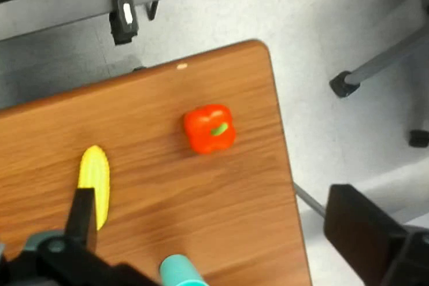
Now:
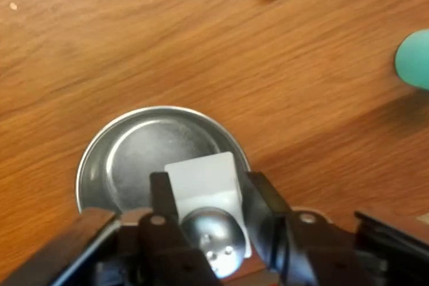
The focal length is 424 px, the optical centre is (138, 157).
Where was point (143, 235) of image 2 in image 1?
on the gripper
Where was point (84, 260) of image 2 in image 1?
on the gripper
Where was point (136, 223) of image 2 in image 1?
on the gripper
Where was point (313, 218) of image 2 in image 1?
on the gripper
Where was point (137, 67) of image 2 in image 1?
out of view
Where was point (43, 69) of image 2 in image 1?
out of view
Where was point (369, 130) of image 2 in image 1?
out of view
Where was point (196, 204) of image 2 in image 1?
out of view
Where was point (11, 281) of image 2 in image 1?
on the gripper
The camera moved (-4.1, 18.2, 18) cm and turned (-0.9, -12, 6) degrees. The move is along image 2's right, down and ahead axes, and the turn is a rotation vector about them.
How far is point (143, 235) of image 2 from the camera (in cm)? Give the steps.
Match in image 1: it moves with the camera, so can't triangulate
Depth by eye: about 12.1 cm
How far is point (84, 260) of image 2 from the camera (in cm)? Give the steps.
Match in image 1: it moves with the camera, so can't triangulate
Depth by eye: about 10.6 cm
